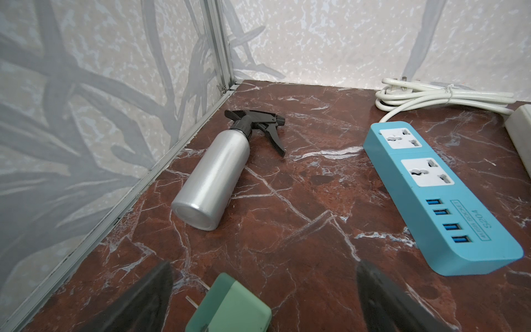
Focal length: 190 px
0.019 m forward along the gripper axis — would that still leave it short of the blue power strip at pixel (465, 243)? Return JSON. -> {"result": true}
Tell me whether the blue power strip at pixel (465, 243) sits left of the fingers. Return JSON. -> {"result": false}
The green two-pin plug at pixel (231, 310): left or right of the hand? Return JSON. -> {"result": "left"}
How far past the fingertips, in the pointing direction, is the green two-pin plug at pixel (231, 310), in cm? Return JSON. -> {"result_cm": 1.3}
